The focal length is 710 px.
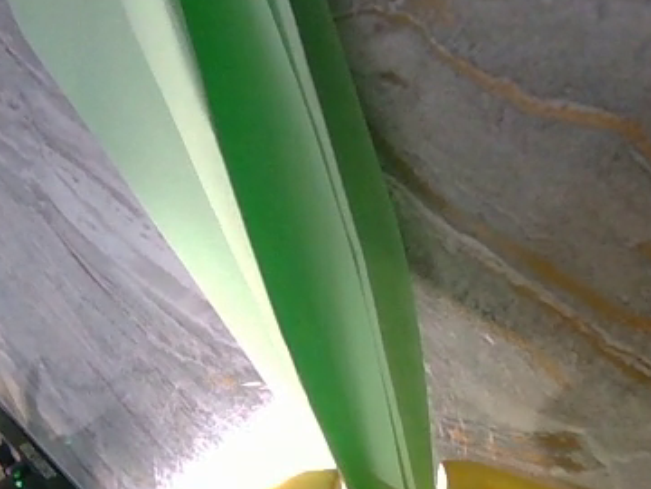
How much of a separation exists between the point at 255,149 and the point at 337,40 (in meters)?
0.017

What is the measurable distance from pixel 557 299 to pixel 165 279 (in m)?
0.098

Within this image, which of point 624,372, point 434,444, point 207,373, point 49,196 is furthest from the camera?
point 49,196

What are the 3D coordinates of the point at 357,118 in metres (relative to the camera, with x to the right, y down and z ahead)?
(0.004, -0.014, 0.079)

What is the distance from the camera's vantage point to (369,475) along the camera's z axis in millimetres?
93

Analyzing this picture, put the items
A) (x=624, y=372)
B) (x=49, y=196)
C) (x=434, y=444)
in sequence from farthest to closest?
1. (x=49, y=196)
2. (x=434, y=444)
3. (x=624, y=372)

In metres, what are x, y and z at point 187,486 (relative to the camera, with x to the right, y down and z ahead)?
(-0.041, 0.072, 0.217)

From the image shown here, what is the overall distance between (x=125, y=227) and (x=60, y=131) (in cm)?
2.6

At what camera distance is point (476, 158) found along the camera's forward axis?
7.0cm

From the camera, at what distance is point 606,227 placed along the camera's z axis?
0.062 m

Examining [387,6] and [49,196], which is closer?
[387,6]

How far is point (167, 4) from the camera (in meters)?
0.086

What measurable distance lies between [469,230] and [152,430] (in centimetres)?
16.5

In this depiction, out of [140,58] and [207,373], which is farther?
[207,373]

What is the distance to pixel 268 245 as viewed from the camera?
8.9 centimetres

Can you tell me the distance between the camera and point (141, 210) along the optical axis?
0.468ft

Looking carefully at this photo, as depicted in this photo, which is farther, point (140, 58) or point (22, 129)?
point (22, 129)

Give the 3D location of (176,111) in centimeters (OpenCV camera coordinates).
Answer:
(-2.2, -1.9, 10.5)

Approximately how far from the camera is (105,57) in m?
0.119

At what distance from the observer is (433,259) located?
8.2cm

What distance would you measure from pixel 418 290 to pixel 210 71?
3.6 cm

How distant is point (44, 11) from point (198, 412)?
0.096 metres

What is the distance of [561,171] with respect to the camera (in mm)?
63
